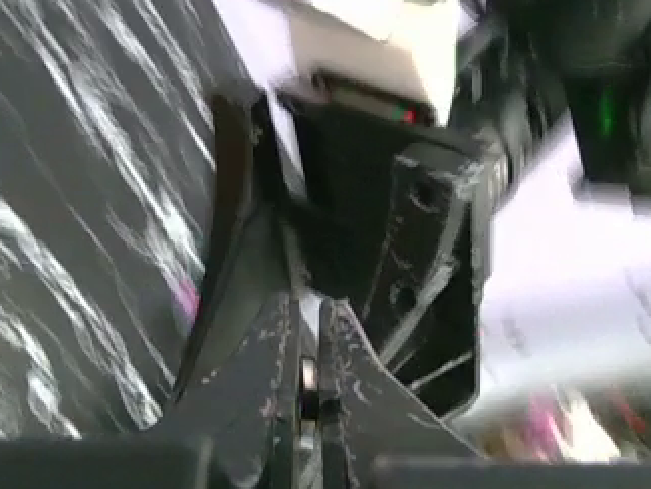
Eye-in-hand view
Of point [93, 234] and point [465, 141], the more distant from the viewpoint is point [93, 234].
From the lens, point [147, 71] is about 634 mm away.
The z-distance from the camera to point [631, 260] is 848 mm.
